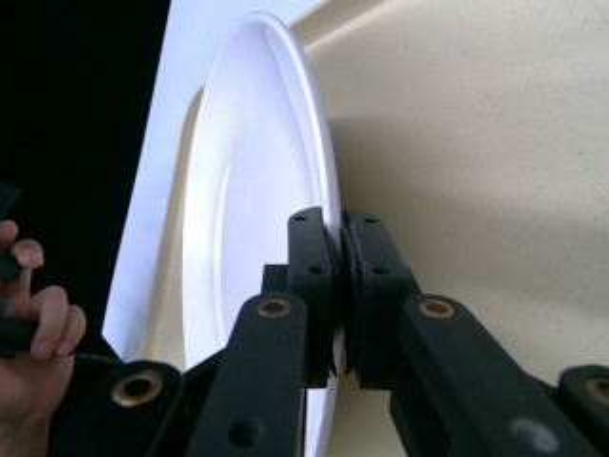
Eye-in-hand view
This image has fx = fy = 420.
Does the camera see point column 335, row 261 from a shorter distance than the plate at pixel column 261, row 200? yes
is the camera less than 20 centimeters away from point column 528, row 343 yes
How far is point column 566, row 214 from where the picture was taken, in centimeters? It's about 10.8 centimeters away.
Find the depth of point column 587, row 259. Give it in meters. The camera is 0.103 meters from point column 587, row 259.
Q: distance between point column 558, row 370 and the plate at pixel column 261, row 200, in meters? Straight line: 0.138 meters.
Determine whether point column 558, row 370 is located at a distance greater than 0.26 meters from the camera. no
